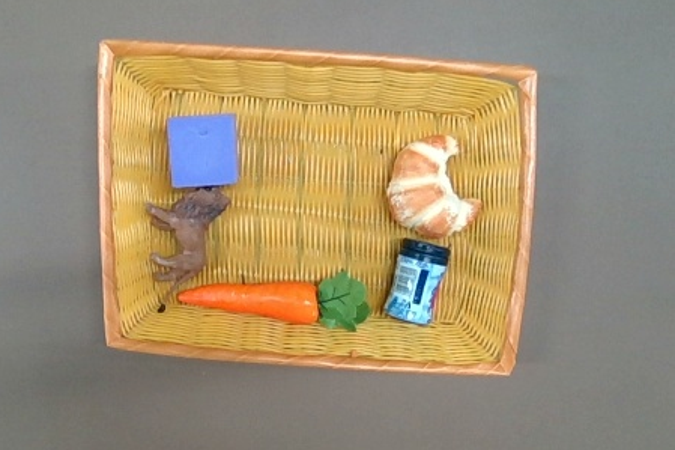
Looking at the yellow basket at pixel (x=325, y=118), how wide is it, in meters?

0.387

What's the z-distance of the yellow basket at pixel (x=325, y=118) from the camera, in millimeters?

570

